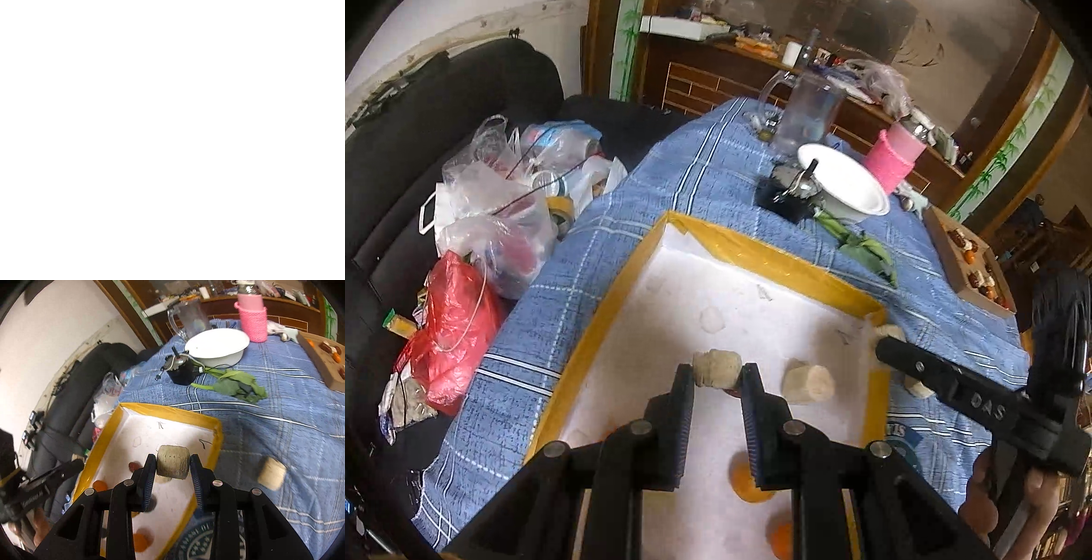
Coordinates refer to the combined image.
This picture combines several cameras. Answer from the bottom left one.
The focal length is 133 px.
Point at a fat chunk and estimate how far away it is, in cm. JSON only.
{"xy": [173, 461], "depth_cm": 11.4}
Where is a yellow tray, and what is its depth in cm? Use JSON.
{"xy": [170, 410], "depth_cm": 21.3}
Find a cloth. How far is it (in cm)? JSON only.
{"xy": [280, 401], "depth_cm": 16.4}
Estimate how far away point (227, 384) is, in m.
0.21
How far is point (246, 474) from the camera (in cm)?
14.9
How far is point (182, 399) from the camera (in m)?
0.24
